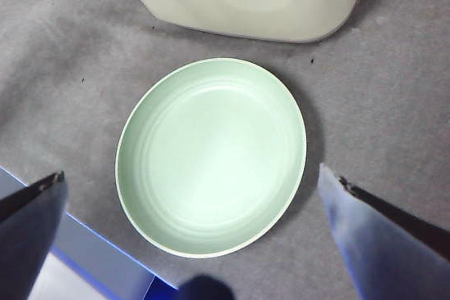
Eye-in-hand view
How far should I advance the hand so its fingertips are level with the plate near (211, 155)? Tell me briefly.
220 mm ahead.
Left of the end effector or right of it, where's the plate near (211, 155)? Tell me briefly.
Easy: right.
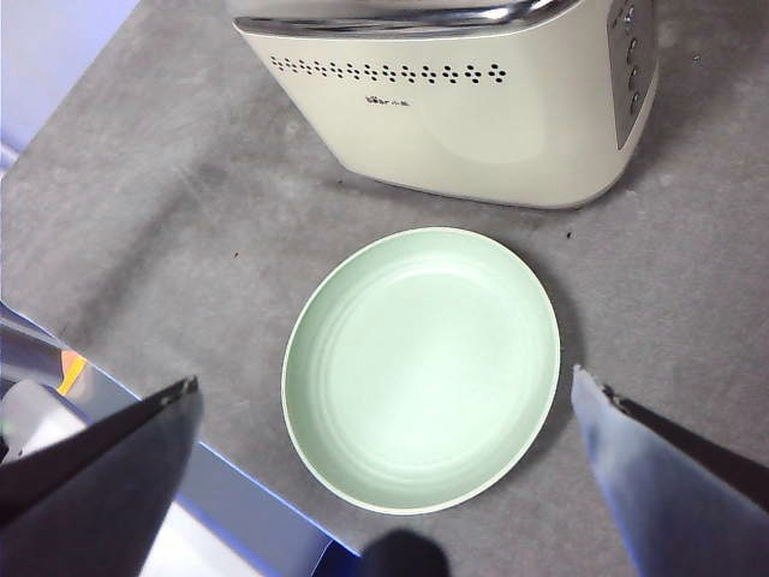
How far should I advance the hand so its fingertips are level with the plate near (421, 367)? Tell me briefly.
224 mm ahead.
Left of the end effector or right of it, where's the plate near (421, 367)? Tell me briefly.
Easy: right.
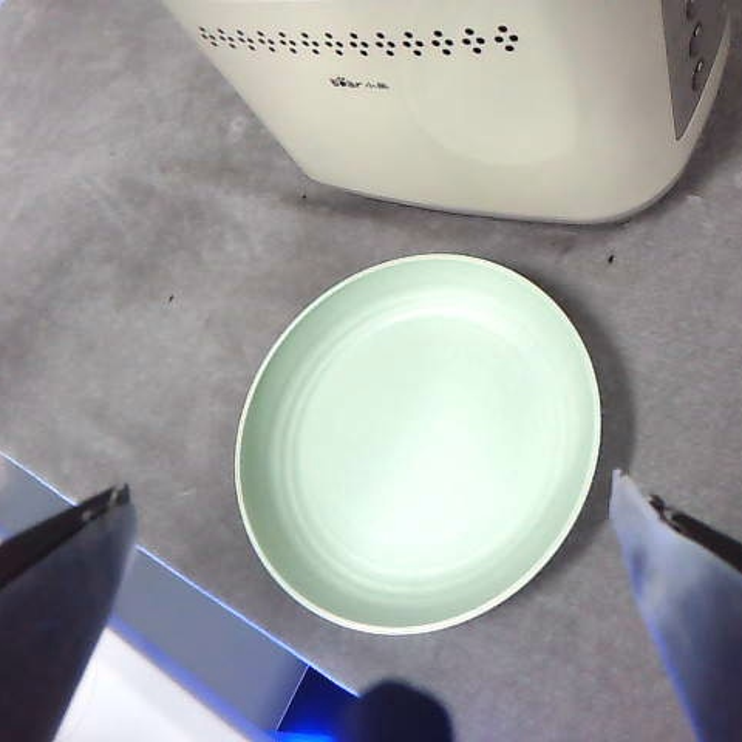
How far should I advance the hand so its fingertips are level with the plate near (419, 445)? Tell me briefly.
219 mm ahead.
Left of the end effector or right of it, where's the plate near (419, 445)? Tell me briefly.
Easy: right.
